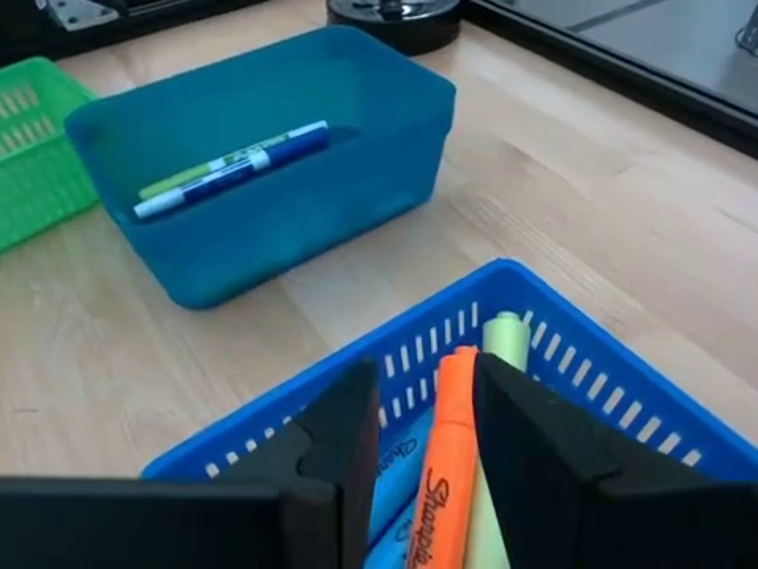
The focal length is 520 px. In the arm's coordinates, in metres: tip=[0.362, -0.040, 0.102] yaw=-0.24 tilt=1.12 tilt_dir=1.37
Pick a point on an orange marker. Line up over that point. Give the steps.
Orange marker: at (452, 459)
Going straight down, the gripper lands at: (425, 506)
Error right in the image ≈ 0.010 m
Error up in the image ≈ 0.014 m
Image right, in the arm's axes = (cos(yaw), sin(yaw)) = (cos(-0.24), sin(-0.24)) = (0.971, -0.238)
Image up, in the arm's axes = (-sin(yaw), cos(yaw)) = (0.238, 0.971)
Move = error right * image right + error up * image up = 0.010 * (0.971, -0.238) + 0.014 * (0.238, 0.971) = (0.013, 0.011) m
New position = tip + move = (0.362, -0.040) + (0.013, 0.011) = (0.375, -0.029) m
Distance to move = sqrt(0.013^2 + 0.011^2) = 0.017 m
Lined up before moving (within 0.02 m)? 0.017 < 0.02, so yes
